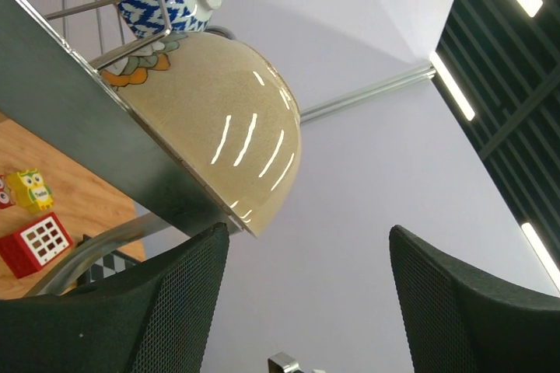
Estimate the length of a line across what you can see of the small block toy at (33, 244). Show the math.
Real size ≈ 6.2 cm
Edge pixels: (24, 226), (44, 265)
Size in pixels = √((44 − 24)² + (265 − 226)²) = 44 px
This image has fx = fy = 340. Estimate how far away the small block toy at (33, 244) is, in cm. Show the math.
Distance from the camera = focal length × real size / size in pixels = 340 × 6.2 / 44 = 47.9 cm
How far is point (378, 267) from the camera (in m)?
0.852
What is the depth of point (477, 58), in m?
2.345
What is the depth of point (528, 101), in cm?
204.5
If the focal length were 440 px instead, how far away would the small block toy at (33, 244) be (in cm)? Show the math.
Distance from the camera = focal length × real size / size in pixels = 440 × 6.2 / 44 = 62.0 cm
